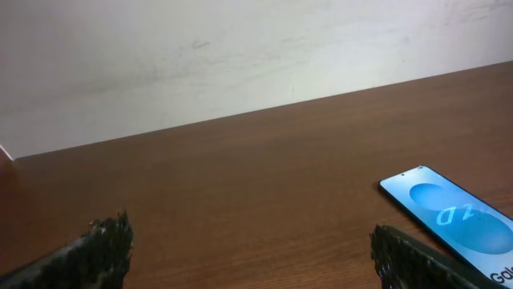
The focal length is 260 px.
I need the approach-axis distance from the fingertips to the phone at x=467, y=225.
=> 0.129 m
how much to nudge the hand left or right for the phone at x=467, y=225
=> Right by 0.215 m
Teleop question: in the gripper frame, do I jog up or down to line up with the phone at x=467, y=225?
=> Down
